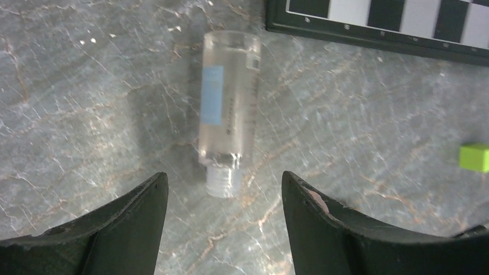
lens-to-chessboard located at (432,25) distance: 9.3 inches
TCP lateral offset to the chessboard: right by 7.2 inches
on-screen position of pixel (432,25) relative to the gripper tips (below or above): above
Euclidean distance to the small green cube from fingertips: 11.7 inches
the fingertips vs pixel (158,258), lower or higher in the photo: higher
